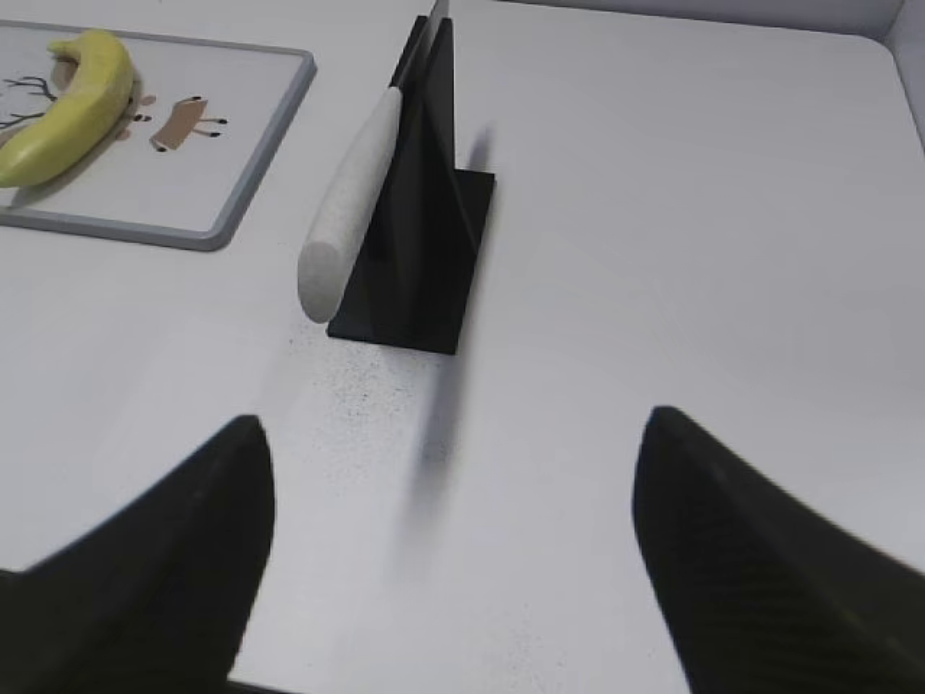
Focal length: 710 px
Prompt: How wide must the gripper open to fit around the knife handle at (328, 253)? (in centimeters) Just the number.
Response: 2.2

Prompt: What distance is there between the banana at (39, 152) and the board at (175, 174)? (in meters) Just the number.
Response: 0.083

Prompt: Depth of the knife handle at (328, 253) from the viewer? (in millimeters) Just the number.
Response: 270

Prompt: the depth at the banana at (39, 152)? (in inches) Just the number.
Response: 18.6

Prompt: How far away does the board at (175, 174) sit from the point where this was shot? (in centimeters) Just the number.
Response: 50.4

